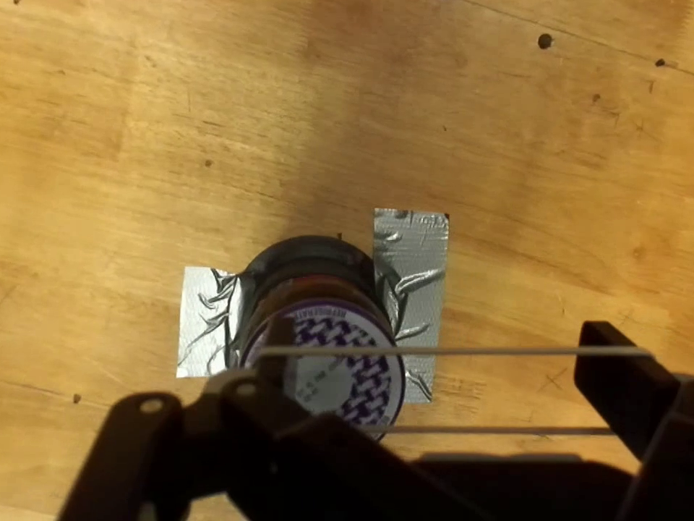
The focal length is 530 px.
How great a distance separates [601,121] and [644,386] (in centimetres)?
25.2

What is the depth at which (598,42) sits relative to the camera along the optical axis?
0.33 m

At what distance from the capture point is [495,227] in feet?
1.10

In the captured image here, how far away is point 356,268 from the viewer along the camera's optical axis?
30.7 centimetres

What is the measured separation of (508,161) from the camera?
1.088 ft

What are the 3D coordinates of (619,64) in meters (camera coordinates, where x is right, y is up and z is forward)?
(0.168, 0.121, 0.331)

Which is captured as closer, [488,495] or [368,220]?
[488,495]

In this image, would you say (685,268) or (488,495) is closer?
(488,495)

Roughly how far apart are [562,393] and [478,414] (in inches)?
2.25

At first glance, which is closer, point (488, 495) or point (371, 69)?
point (488, 495)

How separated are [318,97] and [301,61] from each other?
0.02m

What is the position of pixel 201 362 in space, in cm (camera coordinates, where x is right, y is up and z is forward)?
(-9.0, -6.3, 32.6)

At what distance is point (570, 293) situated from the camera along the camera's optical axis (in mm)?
344

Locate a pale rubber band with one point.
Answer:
(489, 352)

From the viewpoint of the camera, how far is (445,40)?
1.053ft

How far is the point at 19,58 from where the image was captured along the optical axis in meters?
0.30

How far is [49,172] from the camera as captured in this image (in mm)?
311

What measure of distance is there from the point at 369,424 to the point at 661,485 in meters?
0.13
